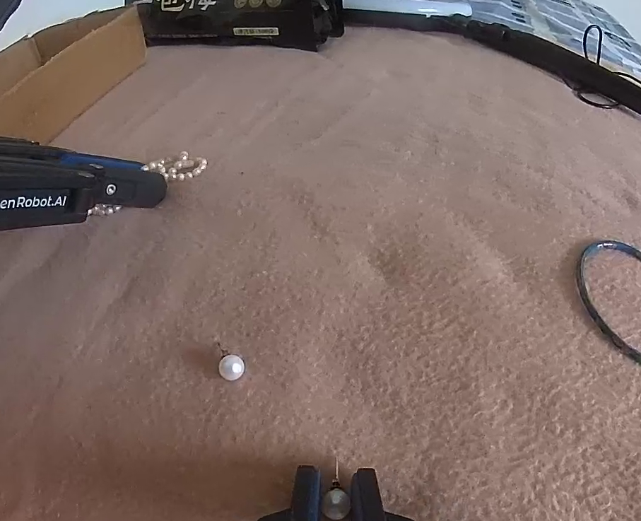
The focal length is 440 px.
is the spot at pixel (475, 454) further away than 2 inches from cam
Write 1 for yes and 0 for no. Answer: 1
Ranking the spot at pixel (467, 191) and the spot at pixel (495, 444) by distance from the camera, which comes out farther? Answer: The spot at pixel (467, 191) sits farther back.
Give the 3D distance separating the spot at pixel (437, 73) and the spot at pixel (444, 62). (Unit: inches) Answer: About 1.4 inches.
